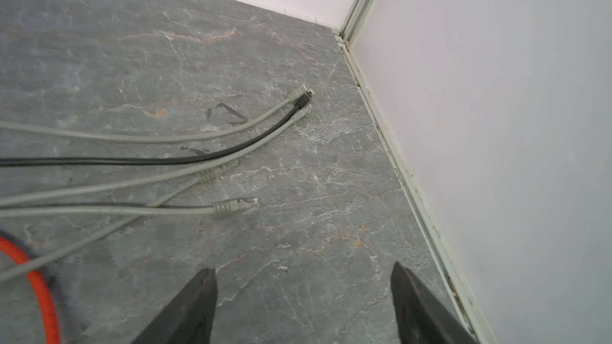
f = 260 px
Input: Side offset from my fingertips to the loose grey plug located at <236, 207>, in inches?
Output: 2.4in left
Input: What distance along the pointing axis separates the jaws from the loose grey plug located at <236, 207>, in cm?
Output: About 12.4cm
